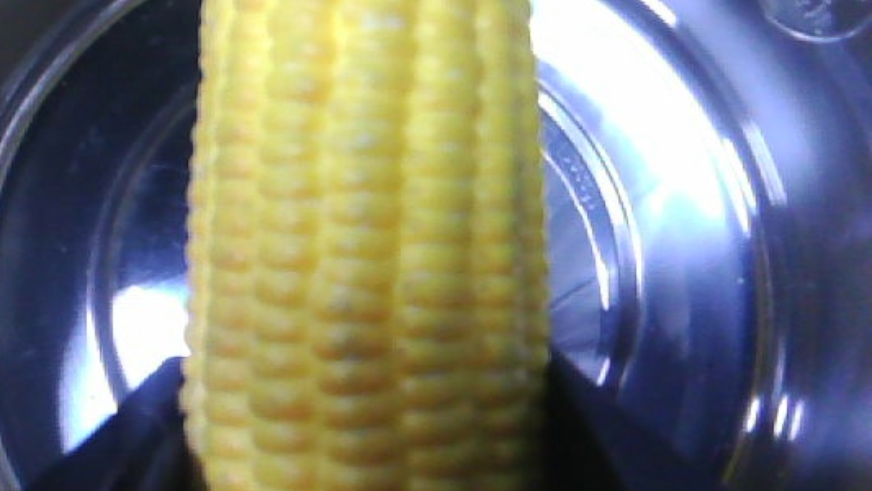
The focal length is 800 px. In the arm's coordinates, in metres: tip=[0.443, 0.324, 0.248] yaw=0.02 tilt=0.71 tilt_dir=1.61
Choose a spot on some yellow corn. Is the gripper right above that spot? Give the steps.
Yellow corn: at (365, 226)
Spot straight below the gripper: (363, 410)
Gap right in the image ≈ 0.001 m
Gap up in the image ≈ 0.014 m
Image right, in the arm's axes = (cos(yaw), sin(yaw)) = (cos(0.02), sin(0.02)) = (1.000, 0.020)
Image up, in the arm's axes = (-sin(yaw), cos(yaw)) = (-0.020, 1.000)
Move = gap right · image right + gap up · image up = 0.001 · (1.000, 0.020) + 0.014 · (-0.020, 1.000) = (0.001, 0.014) m
New position = tip + move = (0.443, 0.324) + (0.001, 0.014) = (0.444, 0.338) m
Length of the move = √(0.001² + 0.014²) = 0.014 m
Lined up (within 0.02 m)? 0.014 < 0.02, so yes
